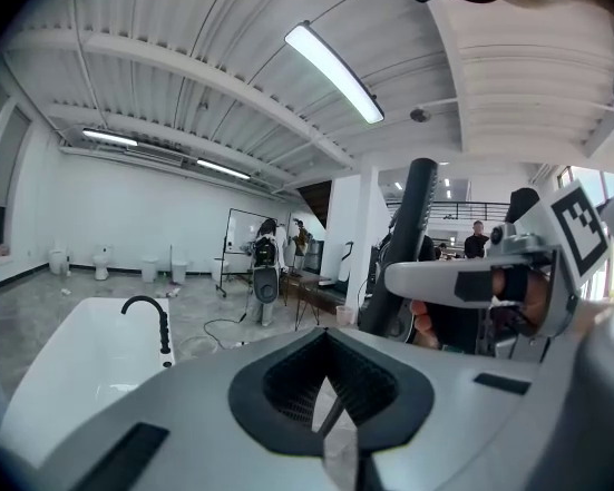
Measured from the camera, pixel (285,105) is 177 centimeters away.
Measured from the camera, pixel (362,228) is 255 centimeters away.
Measured from the camera, pixel (257,273) is 201 centimeters away.
Measured from the camera, pixel (337,302) is 286 centimeters away.
Measured from the camera, pixel (333,269) is 351 centimeters away.
Measured from the camera, pixel (308,195) is 445 centimeters away.
The straight-line distance between pixel (337,302) and pixel (257,273) is 156 centimeters.
By my estimate, pixel (358,315) is 251 centimeters from the camera.
